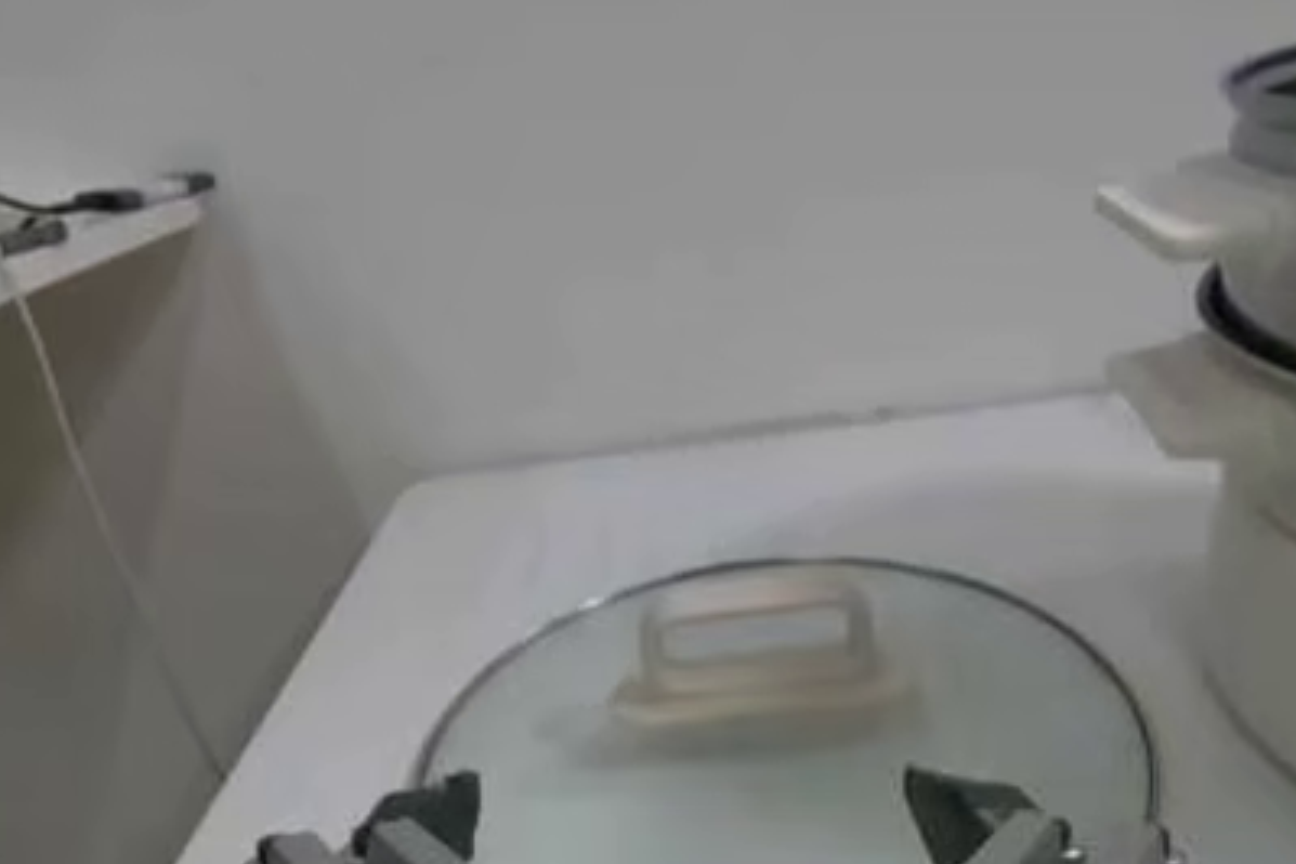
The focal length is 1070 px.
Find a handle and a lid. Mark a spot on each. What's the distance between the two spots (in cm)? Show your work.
Handle: pixel (1226, 212), depth ≈ 29.2 cm
Lid: pixel (690, 738), depth ≈ 43.3 cm
Difference in the image plane ≈ 22.1 cm
Depth difference = 43.3 - 29.2 = 14.1 cm
Straight-line distance = √(difference in the image plane² + depth difference²) = √(22.1² + 14.1²) = 26.2 cm
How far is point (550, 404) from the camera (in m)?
0.738
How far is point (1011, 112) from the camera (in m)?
0.636
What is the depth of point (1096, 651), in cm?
44.3
